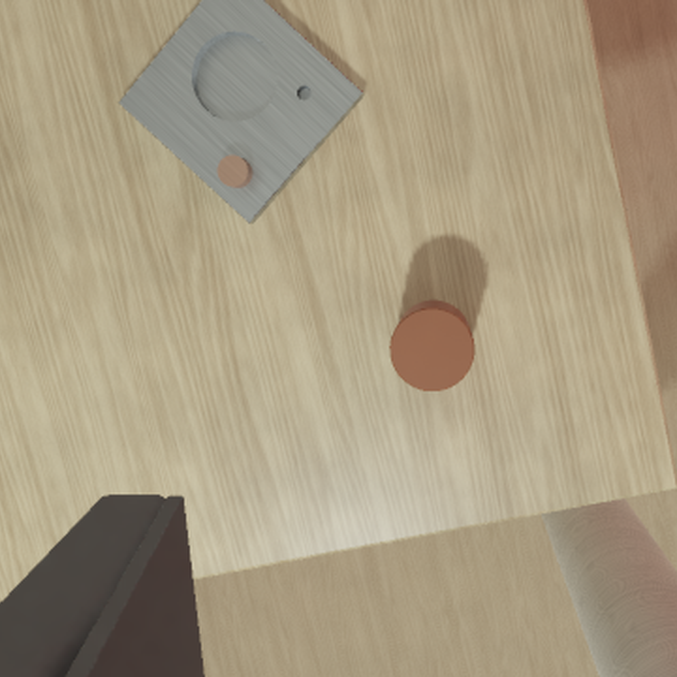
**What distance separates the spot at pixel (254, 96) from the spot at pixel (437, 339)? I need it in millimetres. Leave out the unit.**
151

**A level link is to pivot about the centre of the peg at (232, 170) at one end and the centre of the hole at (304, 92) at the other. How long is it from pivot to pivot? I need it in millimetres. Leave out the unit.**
49

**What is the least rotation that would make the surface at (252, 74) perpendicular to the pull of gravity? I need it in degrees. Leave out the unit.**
0

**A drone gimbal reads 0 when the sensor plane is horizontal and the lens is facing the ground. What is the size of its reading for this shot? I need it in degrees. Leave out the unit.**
10

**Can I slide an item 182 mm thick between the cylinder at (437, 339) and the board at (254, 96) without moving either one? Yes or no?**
no

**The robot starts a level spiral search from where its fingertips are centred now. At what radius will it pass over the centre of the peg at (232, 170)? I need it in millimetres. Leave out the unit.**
126

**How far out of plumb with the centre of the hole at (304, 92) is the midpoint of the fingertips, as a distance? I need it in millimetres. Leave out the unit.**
129

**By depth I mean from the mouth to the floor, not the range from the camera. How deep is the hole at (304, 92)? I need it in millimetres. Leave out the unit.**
7

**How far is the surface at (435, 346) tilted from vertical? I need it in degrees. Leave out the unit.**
90

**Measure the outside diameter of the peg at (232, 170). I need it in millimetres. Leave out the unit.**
15

